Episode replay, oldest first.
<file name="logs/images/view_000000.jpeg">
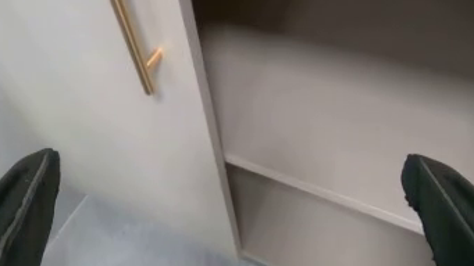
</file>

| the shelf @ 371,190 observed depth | 19.9 in |
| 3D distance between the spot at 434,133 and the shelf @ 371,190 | 4.3 in |
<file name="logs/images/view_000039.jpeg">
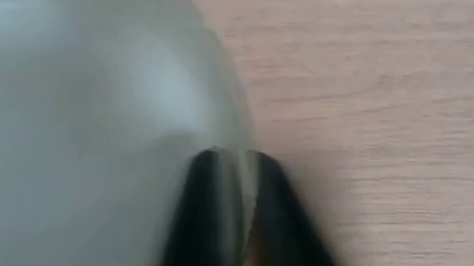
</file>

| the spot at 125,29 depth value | 5.9 in |
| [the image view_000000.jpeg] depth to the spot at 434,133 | 21.5 in |
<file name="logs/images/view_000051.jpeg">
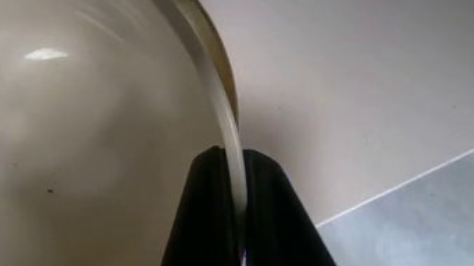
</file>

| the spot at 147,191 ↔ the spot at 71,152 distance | 1.3 in |
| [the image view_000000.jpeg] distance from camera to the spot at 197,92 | 17.8 in |
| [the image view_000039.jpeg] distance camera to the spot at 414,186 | 4.9 in |
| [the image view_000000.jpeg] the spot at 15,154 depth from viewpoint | 30.3 in |
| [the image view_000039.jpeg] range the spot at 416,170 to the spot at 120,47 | 3.8 in |
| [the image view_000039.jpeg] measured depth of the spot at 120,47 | 5.9 in |
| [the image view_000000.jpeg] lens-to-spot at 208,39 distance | 26.5 in |
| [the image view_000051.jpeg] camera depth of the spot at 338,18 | 6.4 in |
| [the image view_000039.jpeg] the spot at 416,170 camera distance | 5.0 in |
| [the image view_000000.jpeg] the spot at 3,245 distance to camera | 3.2 in |
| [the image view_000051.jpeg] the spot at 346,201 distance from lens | 6.3 in |
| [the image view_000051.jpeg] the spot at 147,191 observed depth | 6.2 in |
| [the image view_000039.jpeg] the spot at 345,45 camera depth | 5.6 in |
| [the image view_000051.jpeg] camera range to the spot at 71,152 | 6.5 in |
